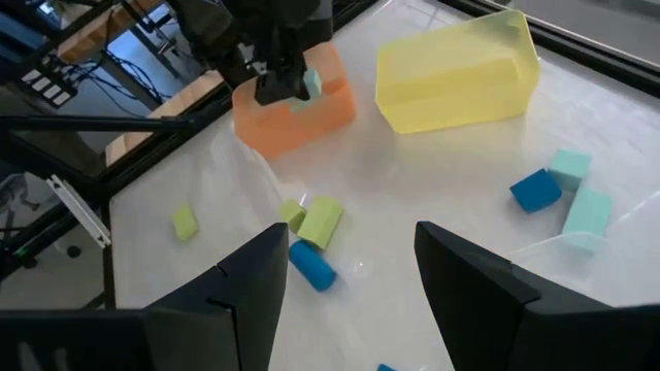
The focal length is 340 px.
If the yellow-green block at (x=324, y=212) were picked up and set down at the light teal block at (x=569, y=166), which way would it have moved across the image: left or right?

Right

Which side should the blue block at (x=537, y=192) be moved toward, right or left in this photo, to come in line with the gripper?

Left

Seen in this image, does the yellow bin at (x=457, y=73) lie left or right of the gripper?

Right

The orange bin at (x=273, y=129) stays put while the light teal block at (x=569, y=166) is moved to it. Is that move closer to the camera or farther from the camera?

Farther

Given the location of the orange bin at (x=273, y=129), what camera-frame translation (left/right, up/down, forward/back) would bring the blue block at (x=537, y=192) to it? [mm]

Left by 293 millimeters, up by 88 millimeters, forward by 149 millimeters

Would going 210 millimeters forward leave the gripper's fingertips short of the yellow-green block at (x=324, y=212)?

Yes

